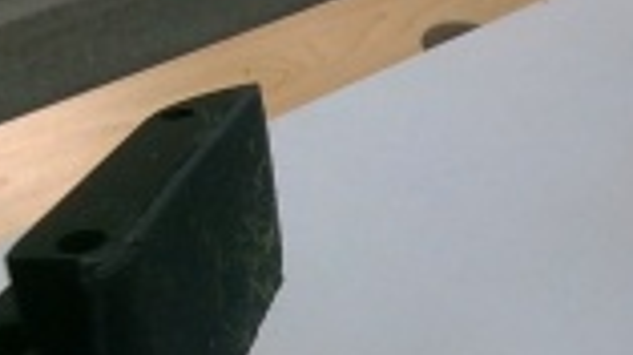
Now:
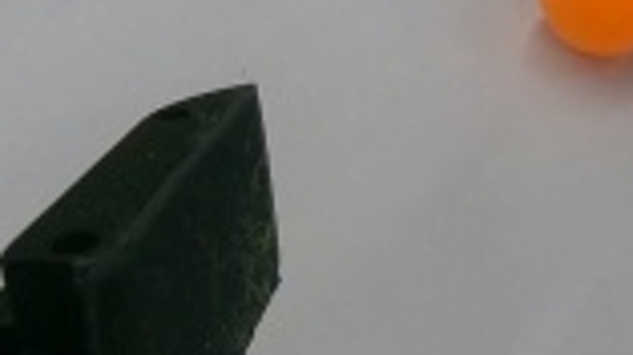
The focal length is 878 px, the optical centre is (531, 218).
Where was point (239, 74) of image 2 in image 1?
[543, 185]
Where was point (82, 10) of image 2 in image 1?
[455, 142]
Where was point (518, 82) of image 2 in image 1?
out of view
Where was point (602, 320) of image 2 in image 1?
out of view
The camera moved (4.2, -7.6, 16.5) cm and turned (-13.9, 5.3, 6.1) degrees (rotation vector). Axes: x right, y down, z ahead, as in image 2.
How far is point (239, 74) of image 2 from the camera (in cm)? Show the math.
Match in image 1: (543, 185)
Lens distortion: small
Without the rotation = (543, 185) rotated by (13.9, -5.3, -6.1) degrees = (445, -32)
Disparity in x = 445 - 239 = 206 px
Pixels from centre = 445 - 531 = -86 px
Depth = (focal length * move right - pixels from centre * move ahead) / disparity = (878 * 4.2 - (-86) * 16.5) / 206 = (3687.6 - (-1419)) / 206 = 5106.6 / 206 = 24.8 cm
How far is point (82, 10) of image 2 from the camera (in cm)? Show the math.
Match in image 1: (455, 142)
Lens distortion: small
Without the rotation = (455, 142) rotated by (13.9, -5.3, -6.1) degrees = (346, -70)
Disparity in x = 346 - 82 = 264 px
Pixels from centre = 346 - 531 = -185 px
Depth = (focal length * move right - pixels from centre * move ahead) / disparity = (878 * 4.2 - (-185) * 16.5) / 264 = (3687.6 - (-3052.5)) / 264 = 6740.1 / 264 = 25.5 cm
